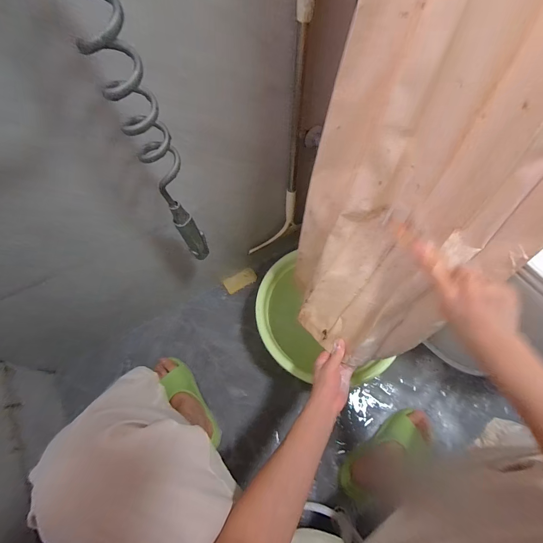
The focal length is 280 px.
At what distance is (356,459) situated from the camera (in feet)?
2.224

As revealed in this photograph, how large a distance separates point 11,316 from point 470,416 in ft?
3.430

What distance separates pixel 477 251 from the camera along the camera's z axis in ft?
1.235

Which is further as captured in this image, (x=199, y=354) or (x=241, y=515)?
(x=199, y=354)

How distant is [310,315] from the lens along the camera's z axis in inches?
22.01

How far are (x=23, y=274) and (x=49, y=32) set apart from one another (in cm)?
40.0

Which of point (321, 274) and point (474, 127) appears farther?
point (321, 274)

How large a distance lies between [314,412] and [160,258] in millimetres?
516

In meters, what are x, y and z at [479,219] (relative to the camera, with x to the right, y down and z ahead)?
(0.259, -0.065, 0.355)

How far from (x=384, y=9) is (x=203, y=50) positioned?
0.218 m

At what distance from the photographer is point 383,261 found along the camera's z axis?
0.473 m

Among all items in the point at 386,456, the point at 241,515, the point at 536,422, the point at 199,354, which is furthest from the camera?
the point at 199,354

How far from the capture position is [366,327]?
514 mm

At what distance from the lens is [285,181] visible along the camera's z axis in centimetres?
66.1

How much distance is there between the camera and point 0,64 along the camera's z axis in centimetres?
28.9

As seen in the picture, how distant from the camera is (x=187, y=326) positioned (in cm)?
83.4

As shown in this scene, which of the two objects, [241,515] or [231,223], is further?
[231,223]

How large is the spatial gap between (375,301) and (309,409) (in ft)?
0.703

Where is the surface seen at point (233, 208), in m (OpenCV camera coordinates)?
(-0.089, -0.148, 0.668)

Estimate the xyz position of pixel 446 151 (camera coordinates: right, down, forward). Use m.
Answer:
(0.218, -0.150, 0.355)

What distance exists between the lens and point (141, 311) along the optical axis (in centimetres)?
76.3

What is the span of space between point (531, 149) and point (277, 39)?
34.7cm

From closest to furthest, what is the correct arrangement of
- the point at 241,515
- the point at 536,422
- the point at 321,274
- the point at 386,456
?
the point at 536,422 → the point at 241,515 → the point at 321,274 → the point at 386,456
